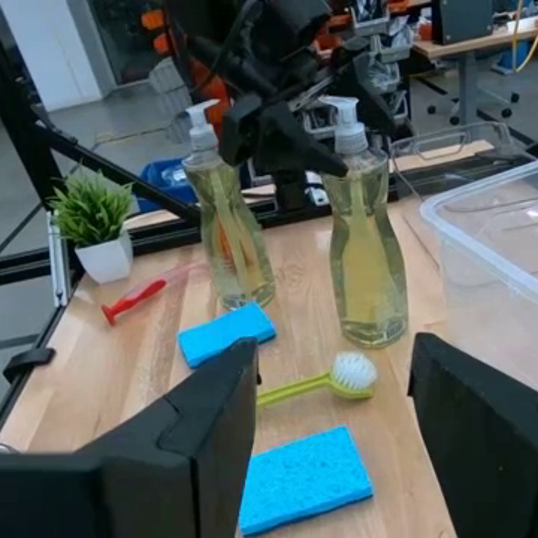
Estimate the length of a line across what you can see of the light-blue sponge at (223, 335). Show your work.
Physical size ≈ 10.3 cm
Opposite edges: (182, 352), (267, 318)
Apparent size = sqrt((267 - 182)^2 + (352 - 318)^2) = 92 px
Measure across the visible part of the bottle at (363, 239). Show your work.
Physical size ≈ 24.6 cm
Opposite edges: (343, 97), (378, 346)
Apparent size = sqrt((378 - 343)^2 + (346 - 97)^2) = 251 px
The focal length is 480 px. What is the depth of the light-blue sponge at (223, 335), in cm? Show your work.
Distance = focal length * physical size / apparent size = 480 * 10.3 / 92 = 53.7 cm
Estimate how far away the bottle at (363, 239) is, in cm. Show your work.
Distance = focal length * physical size / apparent size = 480 * 24.6 / 251 = 47.0 cm
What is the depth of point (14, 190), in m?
3.922
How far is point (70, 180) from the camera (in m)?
0.710
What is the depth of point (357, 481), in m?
0.364
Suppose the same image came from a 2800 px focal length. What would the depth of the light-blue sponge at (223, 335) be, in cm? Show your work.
Distance = focal length * physical size / apparent size = 2800 * 10.3 / 92 = 313.5 cm
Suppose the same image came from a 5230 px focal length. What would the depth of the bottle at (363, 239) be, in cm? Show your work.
Distance = focal length * physical size / apparent size = 5230 * 24.6 / 251 = 512.6 cm
